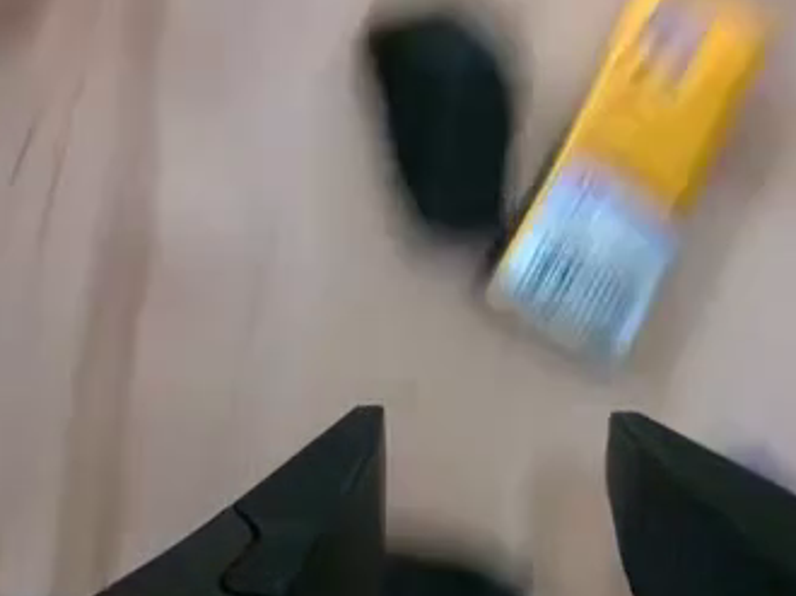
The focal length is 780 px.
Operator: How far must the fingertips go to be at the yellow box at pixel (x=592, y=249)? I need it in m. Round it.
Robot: 0.07
